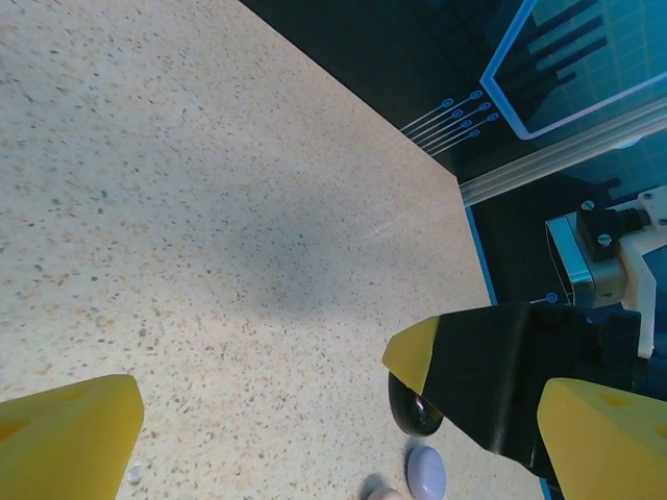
Input: Of the two, the surface at (291, 458) and the surface at (324, 286), which one is farther back?
[a] the surface at (291, 458) [b] the surface at (324, 286)
Output: b
Input: Is the surface at (208, 158) nearer than 40 cm to the camera or not?
[a] Yes [b] No
Output: a
Input: From the viewpoint of this shot, is the surface at (199, 99) under 20 cm away?
[a] No [b] Yes
Output: a
